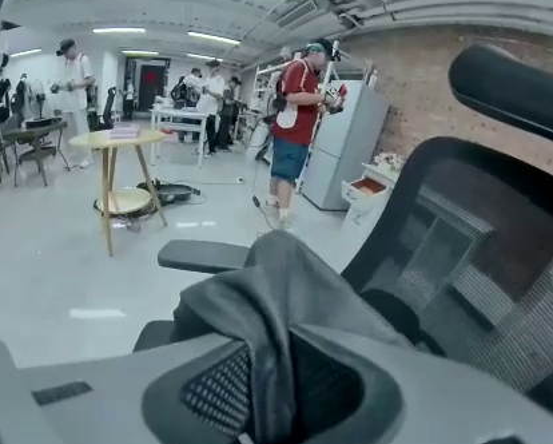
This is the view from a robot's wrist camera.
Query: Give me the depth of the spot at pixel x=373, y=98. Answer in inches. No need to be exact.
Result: 73 inches
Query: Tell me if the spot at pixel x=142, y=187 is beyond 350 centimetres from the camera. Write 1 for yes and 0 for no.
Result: 0
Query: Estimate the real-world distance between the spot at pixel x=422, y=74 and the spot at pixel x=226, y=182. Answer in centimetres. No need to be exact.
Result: 266 centimetres
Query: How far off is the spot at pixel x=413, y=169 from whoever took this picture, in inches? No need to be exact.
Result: 13 inches
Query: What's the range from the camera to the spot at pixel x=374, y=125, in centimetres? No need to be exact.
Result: 206 centimetres
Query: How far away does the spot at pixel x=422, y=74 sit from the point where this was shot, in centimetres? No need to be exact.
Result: 160 centimetres
